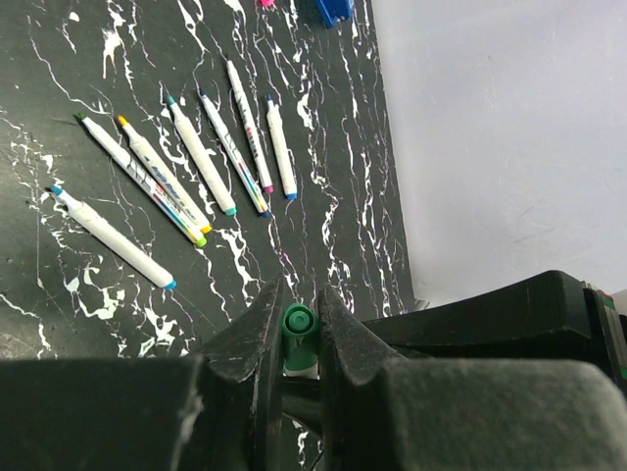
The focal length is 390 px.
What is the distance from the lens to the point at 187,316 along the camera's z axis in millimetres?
326

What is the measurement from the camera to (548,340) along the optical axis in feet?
0.379

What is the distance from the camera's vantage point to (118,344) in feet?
0.908

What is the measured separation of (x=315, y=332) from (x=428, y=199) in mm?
619

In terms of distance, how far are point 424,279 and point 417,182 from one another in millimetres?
197

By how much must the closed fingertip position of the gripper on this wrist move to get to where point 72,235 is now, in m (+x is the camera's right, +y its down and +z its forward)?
(-0.152, -0.020, 0.102)

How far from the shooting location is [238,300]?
373 millimetres

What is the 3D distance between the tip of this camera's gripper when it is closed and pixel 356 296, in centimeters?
42.6

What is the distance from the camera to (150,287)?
0.297 meters

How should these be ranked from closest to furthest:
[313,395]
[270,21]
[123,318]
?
[313,395] → [123,318] → [270,21]

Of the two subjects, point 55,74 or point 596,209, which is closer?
point 55,74

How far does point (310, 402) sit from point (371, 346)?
73mm

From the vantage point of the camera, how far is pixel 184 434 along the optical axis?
3.7 centimetres

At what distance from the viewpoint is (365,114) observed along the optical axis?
581mm

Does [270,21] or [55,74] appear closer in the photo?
[55,74]

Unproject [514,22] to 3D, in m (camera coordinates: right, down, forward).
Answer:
(0.296, -0.307, 0.540)

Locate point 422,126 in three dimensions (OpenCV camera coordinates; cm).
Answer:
(19.8, -19.1, 65.4)

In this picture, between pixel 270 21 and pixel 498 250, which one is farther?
pixel 498 250

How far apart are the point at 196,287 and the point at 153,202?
81 millimetres

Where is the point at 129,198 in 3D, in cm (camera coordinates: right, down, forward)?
(-13.0, -2.9, 28.2)

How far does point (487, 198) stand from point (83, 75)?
60.1cm

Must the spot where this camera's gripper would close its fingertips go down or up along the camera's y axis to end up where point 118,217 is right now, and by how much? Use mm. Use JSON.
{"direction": "up", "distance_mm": 34}

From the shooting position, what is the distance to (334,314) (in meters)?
0.105

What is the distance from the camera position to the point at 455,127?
62.9 cm

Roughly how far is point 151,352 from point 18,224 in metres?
0.131

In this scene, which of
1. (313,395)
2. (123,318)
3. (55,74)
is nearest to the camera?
(313,395)

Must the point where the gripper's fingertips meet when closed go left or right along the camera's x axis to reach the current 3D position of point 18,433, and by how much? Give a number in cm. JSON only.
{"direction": "left", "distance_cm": 2.1}
